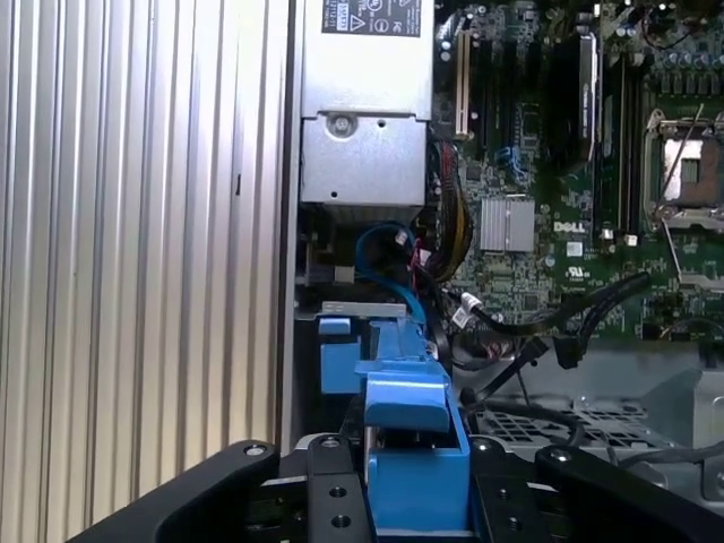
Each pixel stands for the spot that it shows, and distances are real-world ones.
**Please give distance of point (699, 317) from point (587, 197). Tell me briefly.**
About 5.5in apart.

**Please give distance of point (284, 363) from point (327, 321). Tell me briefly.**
About 1.2in apart.

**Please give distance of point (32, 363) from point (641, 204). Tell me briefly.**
About 21.2in apart.

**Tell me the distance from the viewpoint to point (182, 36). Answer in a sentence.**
It's about 15.4in away.

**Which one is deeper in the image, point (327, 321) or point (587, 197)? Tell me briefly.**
point (587, 197)

